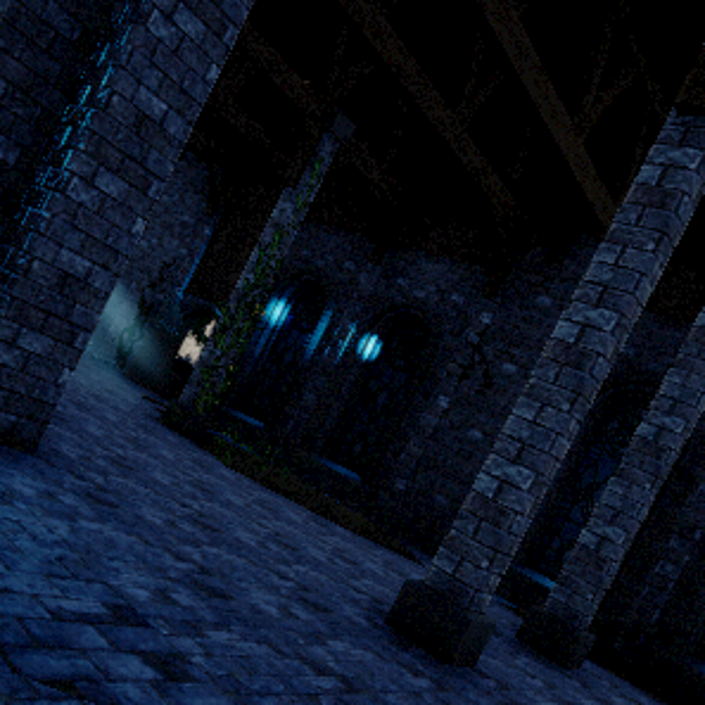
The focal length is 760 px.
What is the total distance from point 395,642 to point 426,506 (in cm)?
920

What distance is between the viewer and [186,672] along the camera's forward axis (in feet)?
12.8

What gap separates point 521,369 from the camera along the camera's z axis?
16176 millimetres

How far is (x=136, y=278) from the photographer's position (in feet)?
74.8

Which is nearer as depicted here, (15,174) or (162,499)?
(15,174)

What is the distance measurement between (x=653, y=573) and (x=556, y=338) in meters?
7.80

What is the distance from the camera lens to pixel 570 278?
1635 centimetres

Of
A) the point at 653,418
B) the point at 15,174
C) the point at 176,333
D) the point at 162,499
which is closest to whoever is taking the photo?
the point at 15,174

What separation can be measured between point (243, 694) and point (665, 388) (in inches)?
339

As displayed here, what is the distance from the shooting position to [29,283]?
6.10 meters

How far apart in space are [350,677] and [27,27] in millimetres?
5624

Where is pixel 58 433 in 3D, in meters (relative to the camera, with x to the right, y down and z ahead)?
(-3.41, 0.94, 8.25)

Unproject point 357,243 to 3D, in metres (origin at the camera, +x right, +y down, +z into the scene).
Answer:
(-0.06, -2.61, 19.15)

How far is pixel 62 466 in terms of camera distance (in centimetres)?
682

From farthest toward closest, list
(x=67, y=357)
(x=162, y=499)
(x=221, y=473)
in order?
(x=221, y=473) > (x=162, y=499) > (x=67, y=357)

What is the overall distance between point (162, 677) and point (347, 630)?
3.03m

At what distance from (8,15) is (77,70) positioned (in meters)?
0.74

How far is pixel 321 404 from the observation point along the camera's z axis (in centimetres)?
1811

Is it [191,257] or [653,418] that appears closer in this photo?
[653,418]

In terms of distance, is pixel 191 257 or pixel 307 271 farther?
pixel 191 257

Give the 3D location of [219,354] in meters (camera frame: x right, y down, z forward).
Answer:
(-2.74, 0.08, 15.04)

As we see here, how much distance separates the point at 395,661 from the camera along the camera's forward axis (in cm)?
634

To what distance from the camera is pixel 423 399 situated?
16.9 metres
